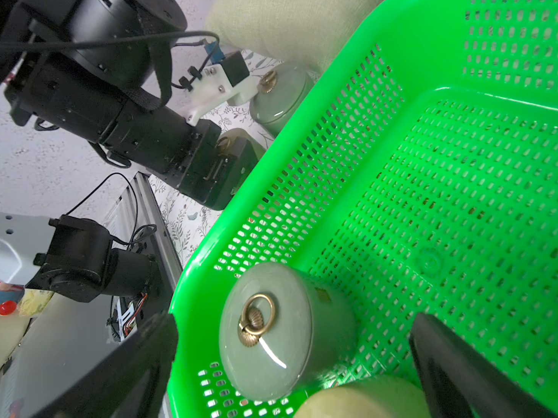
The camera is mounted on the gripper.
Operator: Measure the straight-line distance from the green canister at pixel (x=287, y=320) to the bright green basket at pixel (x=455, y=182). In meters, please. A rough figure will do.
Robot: 0.18 m or so.
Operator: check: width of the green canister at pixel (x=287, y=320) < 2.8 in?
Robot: no
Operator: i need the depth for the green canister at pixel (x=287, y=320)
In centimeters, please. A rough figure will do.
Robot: 16 cm, roughly.
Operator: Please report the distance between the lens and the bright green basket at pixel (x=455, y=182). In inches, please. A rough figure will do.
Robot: Depth: 9 in.
